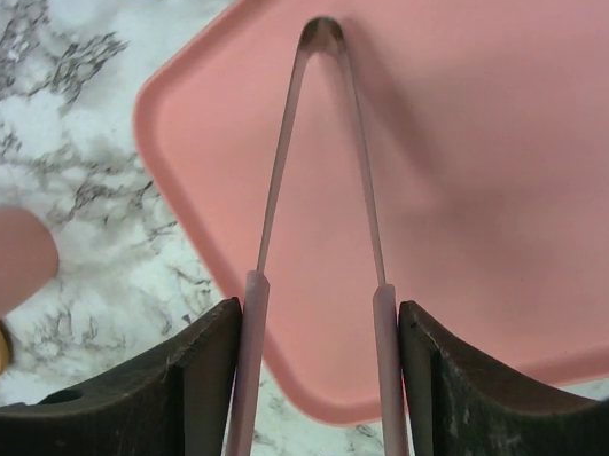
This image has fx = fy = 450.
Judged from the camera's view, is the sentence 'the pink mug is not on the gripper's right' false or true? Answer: true
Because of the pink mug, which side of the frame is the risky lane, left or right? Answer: left
